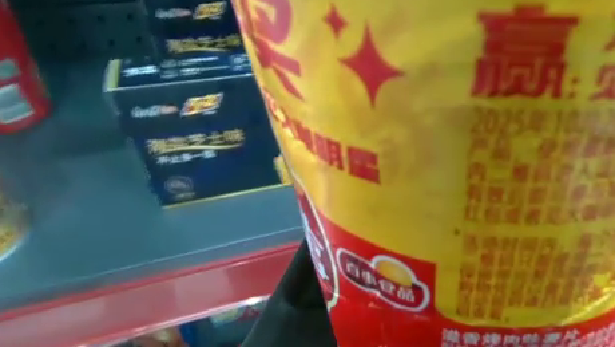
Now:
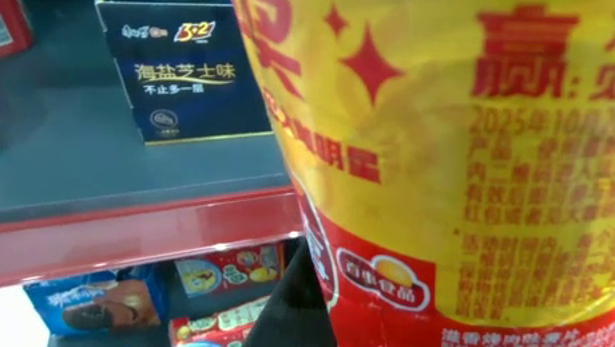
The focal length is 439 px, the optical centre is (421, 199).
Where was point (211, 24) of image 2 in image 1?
[218, 96]
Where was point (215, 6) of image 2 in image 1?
[221, 79]
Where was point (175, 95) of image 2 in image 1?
[188, 162]
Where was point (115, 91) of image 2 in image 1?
[131, 155]
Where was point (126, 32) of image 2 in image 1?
[137, 113]
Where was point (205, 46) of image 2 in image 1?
[213, 116]
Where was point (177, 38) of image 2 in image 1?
[184, 112]
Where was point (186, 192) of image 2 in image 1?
[205, 255]
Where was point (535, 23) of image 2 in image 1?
on the gripper
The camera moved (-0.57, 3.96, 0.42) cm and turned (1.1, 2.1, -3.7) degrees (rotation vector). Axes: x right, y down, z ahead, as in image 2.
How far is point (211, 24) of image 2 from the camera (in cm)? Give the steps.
In image 1: (218, 96)
Lens distortion: small
Without the rotation = (218, 96) rotated by (-1.1, -2.1, 3.7) degrees = (206, 90)
Parallax in y = 90 − 24 = 66 px
Pixels from centre = 90 − 199 = -109 px
Depth = (focal length × move down − pixels from centre × move ahead) ÷ parallax = (439 × 3.96 − (-109) × 0.42) ÷ 66 = (1738.44 − (-45.78)) ÷ 66 = 1784.22 ÷ 66 = 27.0 cm
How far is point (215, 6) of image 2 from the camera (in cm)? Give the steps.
In image 1: (221, 79)
Lens distortion: small
Without the rotation = (221, 79) rotated by (-1.1, -2.1, 3.7) degrees = (210, 73)
Parallax in y = 73 − 6 = 67 px
Pixels from centre = 73 − 199 = -126 px
Depth = (focal length × move down − pixels from centre × move ahead) ÷ parallax = (439 × 3.96 − (-126) × 0.42) ÷ 67 = (1738.44 − (-52.92)) ÷ 67 = 1791.36 ÷ 67 = 26.7 cm
